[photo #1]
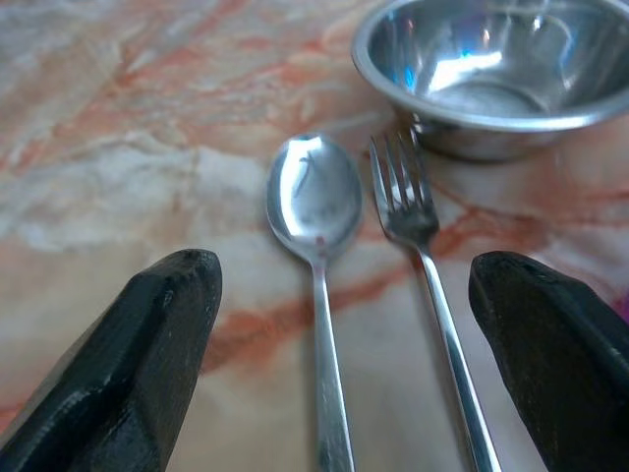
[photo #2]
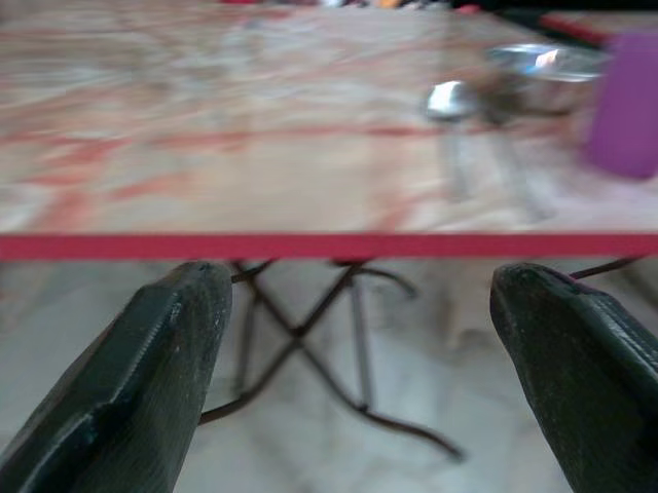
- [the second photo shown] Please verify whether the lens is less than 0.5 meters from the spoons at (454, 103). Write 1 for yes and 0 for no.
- 1
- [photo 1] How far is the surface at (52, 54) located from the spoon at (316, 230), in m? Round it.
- roughly 0.31 meters
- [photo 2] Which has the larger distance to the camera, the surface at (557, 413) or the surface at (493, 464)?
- I think the surface at (493, 464).
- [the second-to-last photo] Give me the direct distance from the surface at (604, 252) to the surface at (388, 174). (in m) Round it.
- My estimate is 0.09 meters.
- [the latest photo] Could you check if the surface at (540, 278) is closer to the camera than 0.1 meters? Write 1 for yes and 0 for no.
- 1
